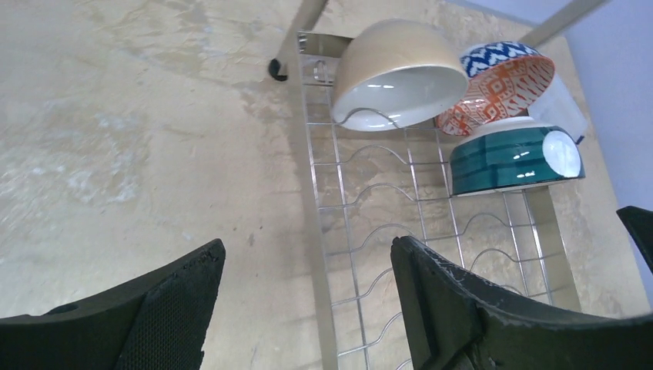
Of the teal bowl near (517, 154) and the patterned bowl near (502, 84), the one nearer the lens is the teal bowl.
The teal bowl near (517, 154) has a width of 61 mm.
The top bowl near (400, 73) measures 93 mm across.
